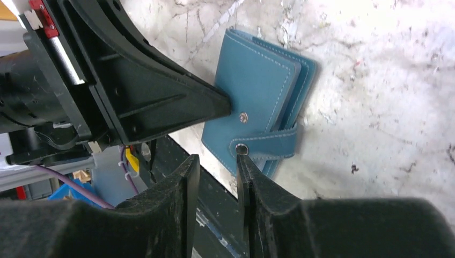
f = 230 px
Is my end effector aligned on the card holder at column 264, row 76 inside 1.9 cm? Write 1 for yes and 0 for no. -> 0
